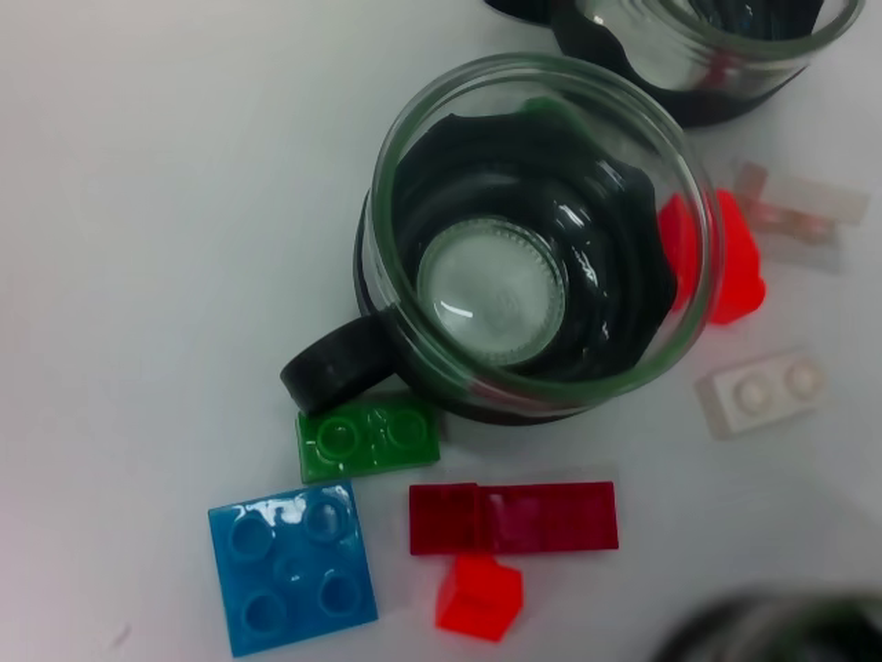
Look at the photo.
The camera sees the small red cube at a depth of 18.6 cm.
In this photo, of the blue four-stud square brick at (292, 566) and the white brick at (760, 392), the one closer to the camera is the blue four-stud square brick.
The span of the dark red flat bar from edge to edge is 1.6 cm.
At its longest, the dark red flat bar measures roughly 4.9 cm.
